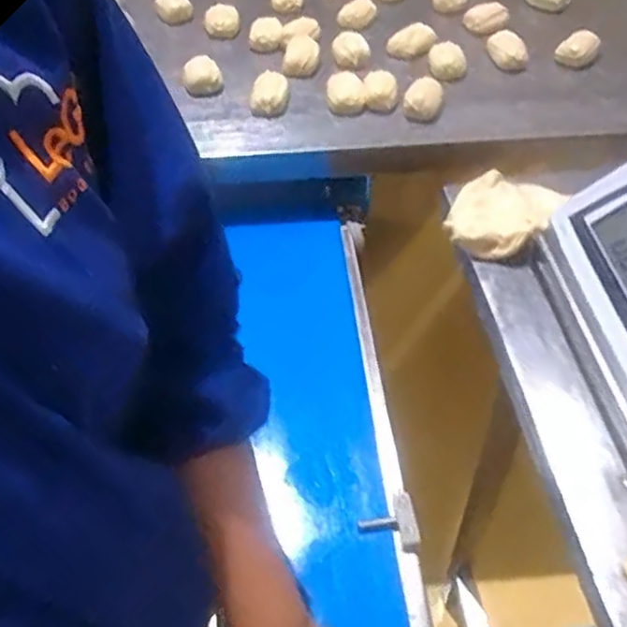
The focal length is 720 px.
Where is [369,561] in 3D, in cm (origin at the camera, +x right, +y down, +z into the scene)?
(4.9, 21.8, 64.3)

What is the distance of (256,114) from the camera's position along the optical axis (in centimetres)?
87.2

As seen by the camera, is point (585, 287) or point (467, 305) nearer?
point (585, 287)

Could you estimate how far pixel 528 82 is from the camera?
35.27 inches

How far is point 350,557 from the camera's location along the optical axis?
0.647 meters

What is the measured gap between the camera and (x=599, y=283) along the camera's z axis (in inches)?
20.98

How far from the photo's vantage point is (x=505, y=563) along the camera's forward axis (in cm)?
119.9

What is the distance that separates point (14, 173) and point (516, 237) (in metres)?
0.443

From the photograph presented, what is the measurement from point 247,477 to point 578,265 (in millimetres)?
292

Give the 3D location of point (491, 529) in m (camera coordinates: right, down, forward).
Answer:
(0.299, 0.362, 1.224)

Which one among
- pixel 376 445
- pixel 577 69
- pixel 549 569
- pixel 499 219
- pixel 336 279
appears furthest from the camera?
pixel 549 569

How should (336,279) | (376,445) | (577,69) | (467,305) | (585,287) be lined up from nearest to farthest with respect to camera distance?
1. (585,287)
2. (376,445)
3. (336,279)
4. (577,69)
5. (467,305)

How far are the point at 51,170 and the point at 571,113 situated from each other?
28.51 inches

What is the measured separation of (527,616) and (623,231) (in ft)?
3.566

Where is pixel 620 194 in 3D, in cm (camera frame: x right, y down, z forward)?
(23.3, -9.1, 54.8)

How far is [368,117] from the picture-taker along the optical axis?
2.909ft

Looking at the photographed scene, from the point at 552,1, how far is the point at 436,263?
53.8cm

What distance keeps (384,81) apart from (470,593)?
821mm

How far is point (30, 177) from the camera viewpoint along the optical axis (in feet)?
0.851

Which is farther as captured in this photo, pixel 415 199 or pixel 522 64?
pixel 415 199

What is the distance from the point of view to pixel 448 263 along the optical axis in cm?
141.8

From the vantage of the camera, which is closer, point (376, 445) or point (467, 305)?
point (376, 445)

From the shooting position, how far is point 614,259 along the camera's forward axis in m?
0.532
